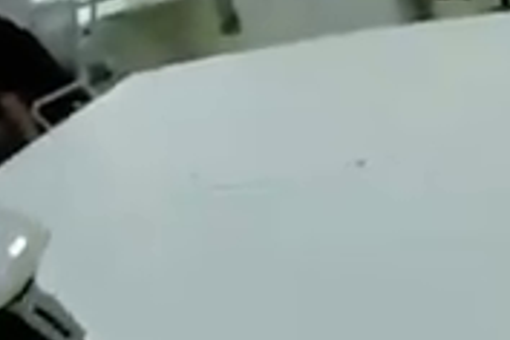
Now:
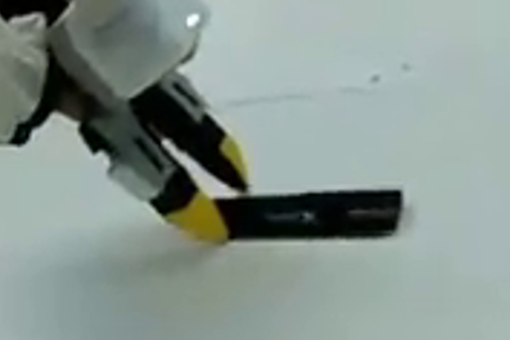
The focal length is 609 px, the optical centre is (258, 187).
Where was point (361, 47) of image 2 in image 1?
[347, 130]
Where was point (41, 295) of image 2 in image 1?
out of view
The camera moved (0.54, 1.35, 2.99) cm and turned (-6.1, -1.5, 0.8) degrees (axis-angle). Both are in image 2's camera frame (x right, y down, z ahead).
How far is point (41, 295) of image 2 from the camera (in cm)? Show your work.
Same point in image 1: out of view, so can't triangulate
Depth by eye ≈ 44.3 cm
